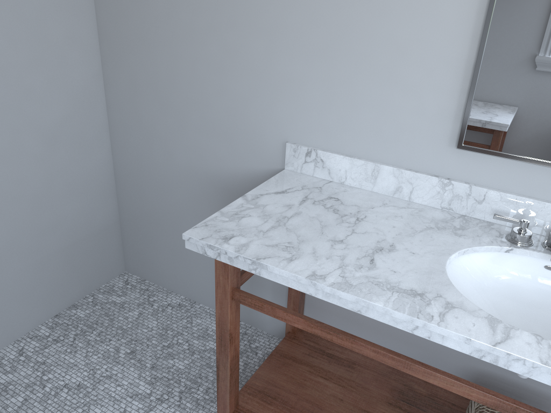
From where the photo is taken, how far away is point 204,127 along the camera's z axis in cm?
204

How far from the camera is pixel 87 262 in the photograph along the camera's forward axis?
2455 millimetres

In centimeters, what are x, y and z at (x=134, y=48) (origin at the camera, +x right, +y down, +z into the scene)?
(-61, -69, 207)

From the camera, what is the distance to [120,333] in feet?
7.43

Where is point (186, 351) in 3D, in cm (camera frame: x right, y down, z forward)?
(-40, 66, 218)

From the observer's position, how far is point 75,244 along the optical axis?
2.35 m

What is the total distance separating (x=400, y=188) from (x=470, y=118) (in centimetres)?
34

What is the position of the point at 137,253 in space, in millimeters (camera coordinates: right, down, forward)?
(-753, 254, 2602)

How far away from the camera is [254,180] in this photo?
79.0 inches

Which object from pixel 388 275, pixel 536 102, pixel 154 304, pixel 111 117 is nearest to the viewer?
pixel 388 275

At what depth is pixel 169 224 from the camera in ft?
7.82

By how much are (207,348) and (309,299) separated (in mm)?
536

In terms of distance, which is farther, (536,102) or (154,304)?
(154,304)

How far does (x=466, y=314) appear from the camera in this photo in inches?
44.1

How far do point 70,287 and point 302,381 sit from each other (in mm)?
1292

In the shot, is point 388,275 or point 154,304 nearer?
point 388,275

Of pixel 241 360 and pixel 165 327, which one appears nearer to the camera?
pixel 241 360

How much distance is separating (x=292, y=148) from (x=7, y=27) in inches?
45.9

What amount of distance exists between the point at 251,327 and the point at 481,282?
1.24 meters

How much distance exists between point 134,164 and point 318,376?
132 cm

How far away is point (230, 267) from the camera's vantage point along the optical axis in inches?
55.4

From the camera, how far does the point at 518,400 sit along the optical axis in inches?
69.4

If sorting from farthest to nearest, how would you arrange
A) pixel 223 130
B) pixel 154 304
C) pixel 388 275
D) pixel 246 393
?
1. pixel 154 304
2. pixel 223 130
3. pixel 246 393
4. pixel 388 275
